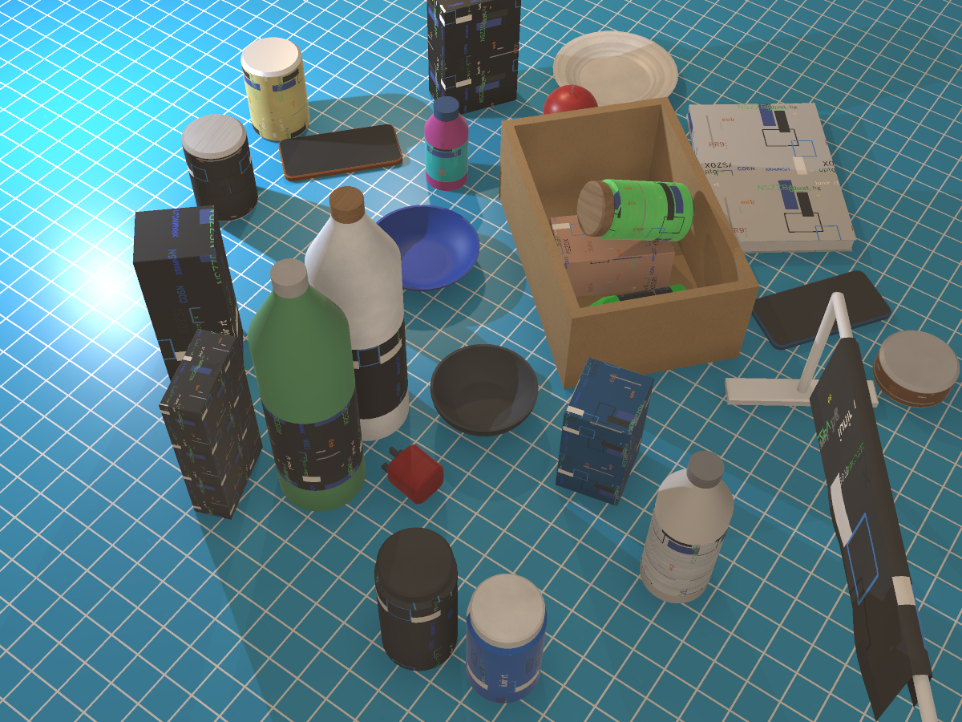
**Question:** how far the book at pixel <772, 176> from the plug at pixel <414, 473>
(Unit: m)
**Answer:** 0.61 m

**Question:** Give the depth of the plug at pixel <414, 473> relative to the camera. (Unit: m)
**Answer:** 1.20 m

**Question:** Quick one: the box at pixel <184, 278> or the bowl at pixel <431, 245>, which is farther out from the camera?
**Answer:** the bowl

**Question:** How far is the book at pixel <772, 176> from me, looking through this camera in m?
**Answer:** 1.49 m

